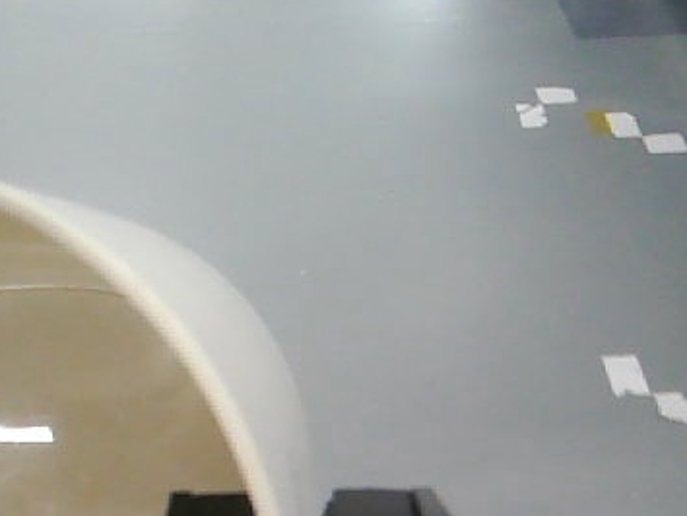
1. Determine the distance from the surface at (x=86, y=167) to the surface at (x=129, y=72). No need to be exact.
1 foot
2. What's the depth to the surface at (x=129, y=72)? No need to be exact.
6 feet
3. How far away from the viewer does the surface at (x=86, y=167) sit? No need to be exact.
5 feet
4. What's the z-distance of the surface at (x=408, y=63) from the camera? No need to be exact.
6 feet
